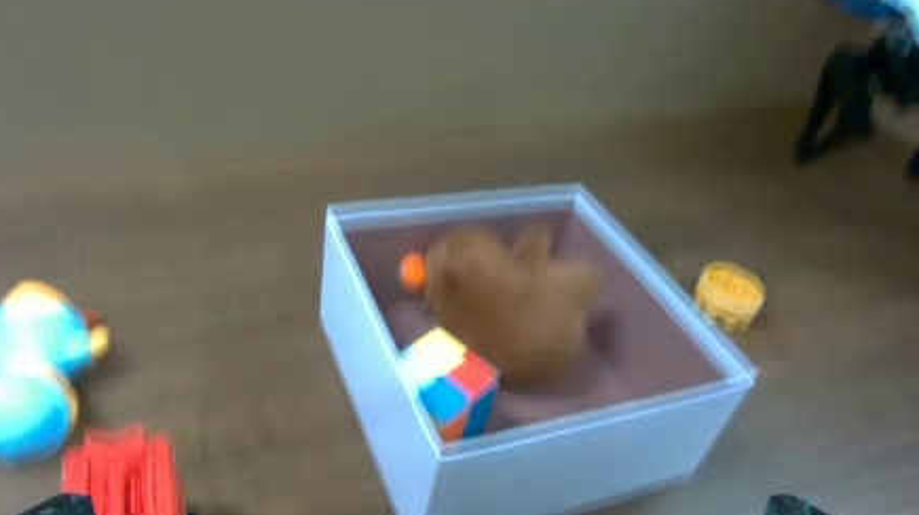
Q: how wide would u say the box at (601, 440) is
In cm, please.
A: 21.4 cm
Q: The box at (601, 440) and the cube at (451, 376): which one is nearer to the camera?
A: the box
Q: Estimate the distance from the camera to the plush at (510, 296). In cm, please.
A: 42.9 cm
